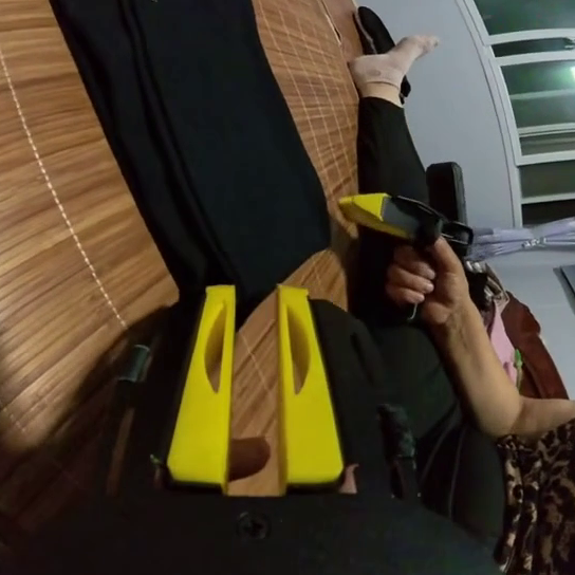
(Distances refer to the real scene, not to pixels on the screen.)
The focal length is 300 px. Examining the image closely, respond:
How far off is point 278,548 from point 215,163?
0.619 ft

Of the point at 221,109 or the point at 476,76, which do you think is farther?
the point at 476,76

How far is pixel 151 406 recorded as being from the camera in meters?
0.07

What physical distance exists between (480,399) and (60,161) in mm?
504

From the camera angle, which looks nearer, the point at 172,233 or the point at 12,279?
the point at 12,279

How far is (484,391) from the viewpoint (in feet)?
1.17

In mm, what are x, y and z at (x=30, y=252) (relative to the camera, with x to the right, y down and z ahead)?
(-106, -16, 94)

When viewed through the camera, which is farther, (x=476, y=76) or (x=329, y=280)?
(x=476, y=76)

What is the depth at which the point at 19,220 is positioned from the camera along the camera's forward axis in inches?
3.52

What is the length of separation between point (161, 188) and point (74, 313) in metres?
0.08

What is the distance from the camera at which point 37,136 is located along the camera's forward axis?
9.4cm

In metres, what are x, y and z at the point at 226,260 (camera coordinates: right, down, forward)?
(-0.036, -0.016, 0.176)

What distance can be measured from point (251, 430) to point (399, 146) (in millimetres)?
543

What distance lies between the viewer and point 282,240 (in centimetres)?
23.6

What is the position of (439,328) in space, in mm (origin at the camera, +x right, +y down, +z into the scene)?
(191, 49, 349)

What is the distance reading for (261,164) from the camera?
0.22 meters

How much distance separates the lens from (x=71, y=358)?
4.21 inches

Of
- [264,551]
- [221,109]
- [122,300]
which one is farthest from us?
[221,109]

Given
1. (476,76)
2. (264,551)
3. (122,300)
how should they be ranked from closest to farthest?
(264,551) < (122,300) < (476,76)

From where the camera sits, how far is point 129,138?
0.13 metres

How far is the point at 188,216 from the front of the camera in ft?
0.50

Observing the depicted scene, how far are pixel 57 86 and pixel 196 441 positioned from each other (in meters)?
0.17

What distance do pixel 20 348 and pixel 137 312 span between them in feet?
0.20
